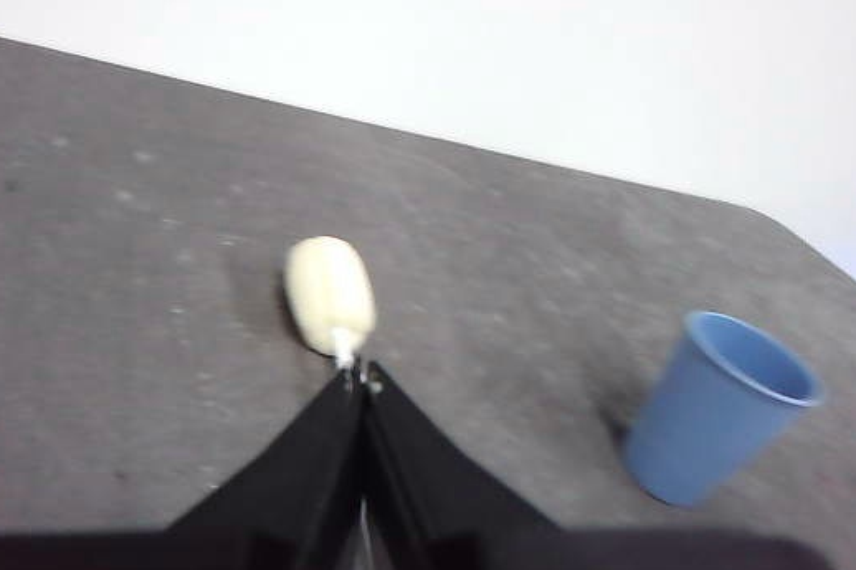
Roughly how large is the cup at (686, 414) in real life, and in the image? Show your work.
Actual size ≈ 13.0 cm
Edge pixels: (625, 467), (775, 341)
Apparent size = √((775 − 625)² + (467 − 341)²) = 196 px
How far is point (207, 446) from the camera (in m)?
0.38
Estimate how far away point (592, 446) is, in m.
0.50
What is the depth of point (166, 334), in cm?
44.4
